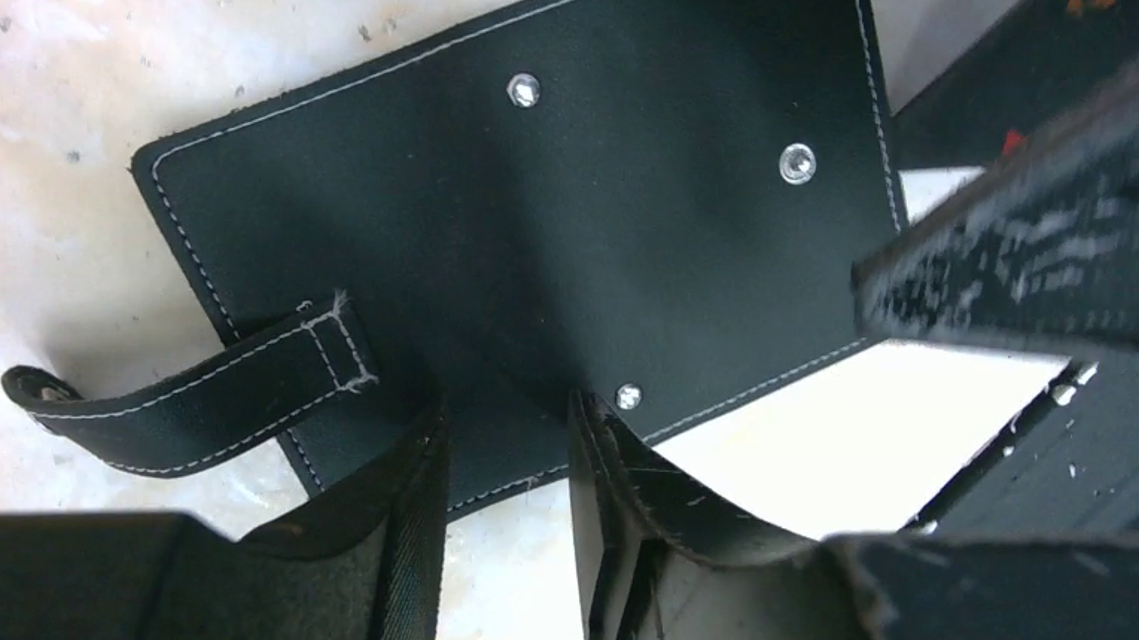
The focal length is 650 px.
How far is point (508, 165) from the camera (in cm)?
13.6
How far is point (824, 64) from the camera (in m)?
0.141
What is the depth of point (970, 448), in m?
0.186
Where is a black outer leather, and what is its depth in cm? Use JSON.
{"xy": [163, 430], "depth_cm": 12.2}
